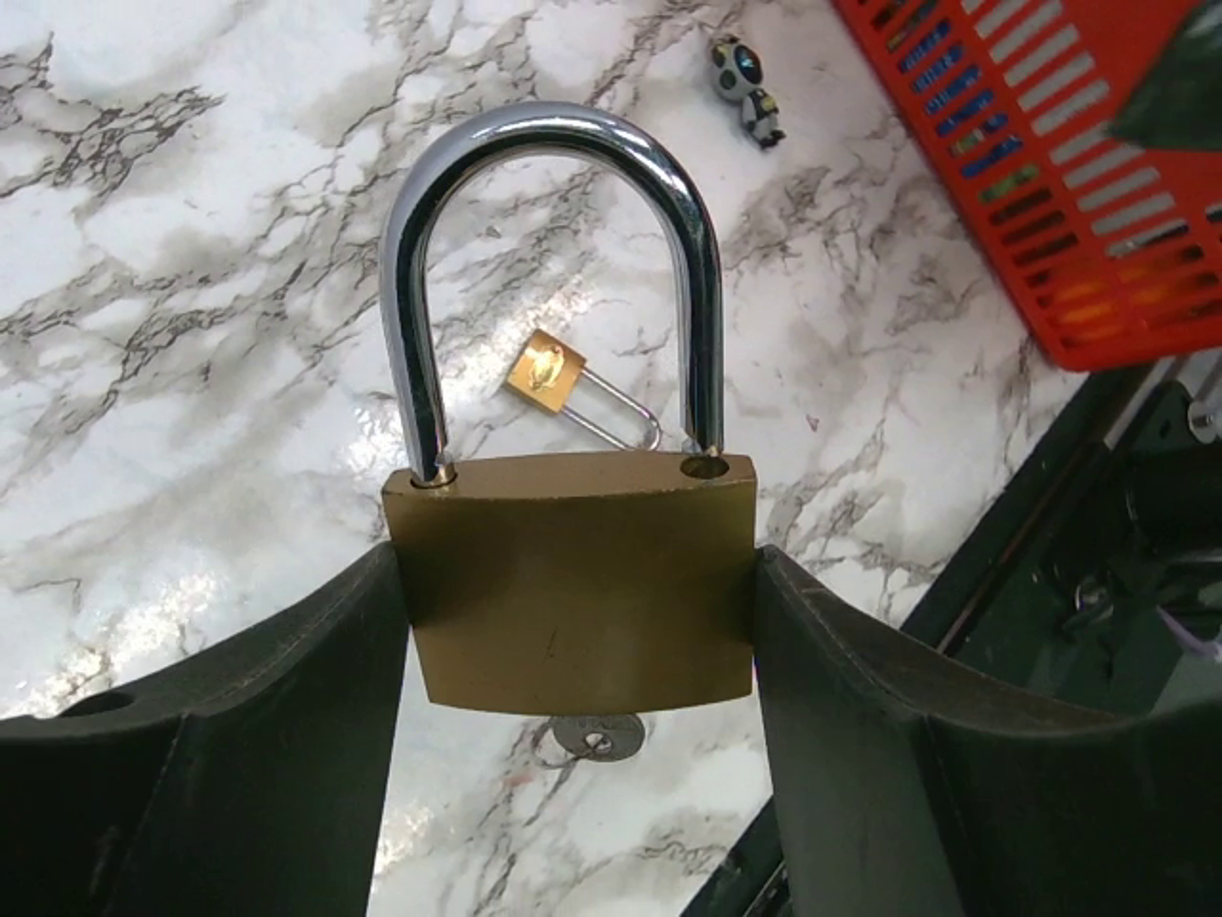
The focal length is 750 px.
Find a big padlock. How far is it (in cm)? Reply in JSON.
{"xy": [579, 583], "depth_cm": 13.4}
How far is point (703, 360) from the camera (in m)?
0.124
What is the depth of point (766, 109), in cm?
39.0
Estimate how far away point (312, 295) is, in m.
0.297
